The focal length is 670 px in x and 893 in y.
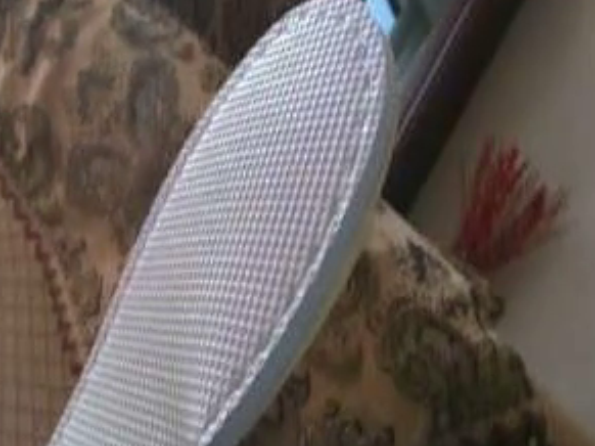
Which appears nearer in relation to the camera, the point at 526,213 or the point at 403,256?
the point at 403,256

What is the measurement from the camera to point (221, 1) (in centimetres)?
110.9

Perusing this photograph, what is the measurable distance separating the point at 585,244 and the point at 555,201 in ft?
0.551

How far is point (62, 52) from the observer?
70.9 centimetres

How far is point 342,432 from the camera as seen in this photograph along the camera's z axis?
0.538 m

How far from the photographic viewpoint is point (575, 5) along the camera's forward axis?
2984 millimetres

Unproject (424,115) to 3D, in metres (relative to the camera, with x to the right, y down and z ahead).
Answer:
(0.470, -0.309, 2.738)

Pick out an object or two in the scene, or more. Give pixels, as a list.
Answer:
- slipper (227, 264)

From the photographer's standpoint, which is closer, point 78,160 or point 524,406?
point 524,406

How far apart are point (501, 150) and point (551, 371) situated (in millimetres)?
679

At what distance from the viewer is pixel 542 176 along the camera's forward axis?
9.508ft

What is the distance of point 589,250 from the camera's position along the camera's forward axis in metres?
2.786

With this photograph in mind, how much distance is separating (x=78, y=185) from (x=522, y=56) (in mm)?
2654

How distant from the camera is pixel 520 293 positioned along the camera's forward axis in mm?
2814

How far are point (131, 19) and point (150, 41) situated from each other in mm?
40

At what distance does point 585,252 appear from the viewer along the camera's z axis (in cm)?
279.0

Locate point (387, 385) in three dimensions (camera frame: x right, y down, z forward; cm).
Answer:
(6.8, 9.8, 54.8)

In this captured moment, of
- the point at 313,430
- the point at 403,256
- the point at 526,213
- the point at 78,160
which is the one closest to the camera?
the point at 313,430
